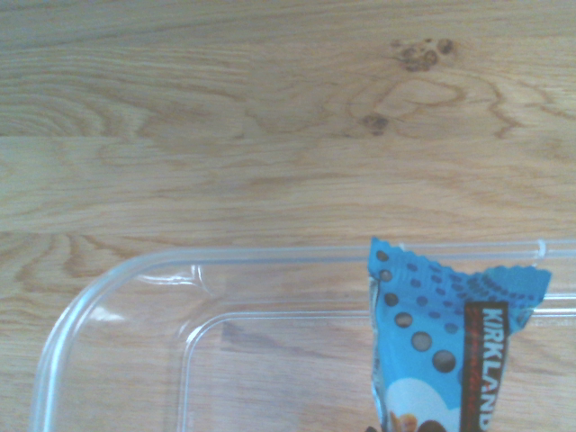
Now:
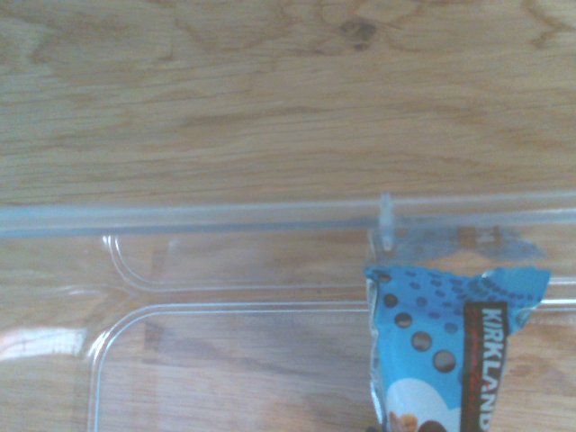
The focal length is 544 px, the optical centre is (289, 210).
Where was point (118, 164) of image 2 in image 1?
[203, 209]
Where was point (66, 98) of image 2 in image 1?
[165, 162]
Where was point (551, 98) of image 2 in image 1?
[506, 172]
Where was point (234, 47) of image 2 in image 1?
[287, 130]
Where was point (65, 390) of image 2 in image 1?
[163, 371]
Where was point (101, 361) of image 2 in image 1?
[191, 349]
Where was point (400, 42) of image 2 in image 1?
[404, 131]
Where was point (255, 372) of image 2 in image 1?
[301, 358]
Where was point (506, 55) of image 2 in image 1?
[476, 142]
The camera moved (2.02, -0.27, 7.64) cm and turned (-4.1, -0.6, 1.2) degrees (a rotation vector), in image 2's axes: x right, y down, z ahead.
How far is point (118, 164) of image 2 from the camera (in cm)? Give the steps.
In image 1: (203, 209)
Lens distortion: small
Corrected for the turn = (203, 209) rotated by (4.1, 0.6, -1.2) degrees = (208, 172)
Disparity in x = 208 - 118 = 90 px
Pixels from centre = 208 - 289 = -81 px
Depth = (focal length × move right - pixels from centre × move ahead) / disparity = (544 × 2.02 - (-81) × 7.64) / 90 = (1098.88 - (-618.84)) / 90 = 1717.72 / 90 = 19.1 cm
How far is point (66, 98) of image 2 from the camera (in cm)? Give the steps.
In image 1: (165, 162)
Lens distortion: small
Corrected for the turn = (165, 162) rotated by (4.1, 0.6, -1.2) degrees = (169, 125)
Disparity in x = 169 - 66 = 103 px
Pixels from centre = 169 - 289 = -120 px
Depth = (focal length × move right - pixels from centre × move ahead) / disparity = (544 × 2.02 - (-120) × 7.64) / 103 = (1098.88 - (-916.8)) / 103 = 2015.68 / 103 = 19.6 cm
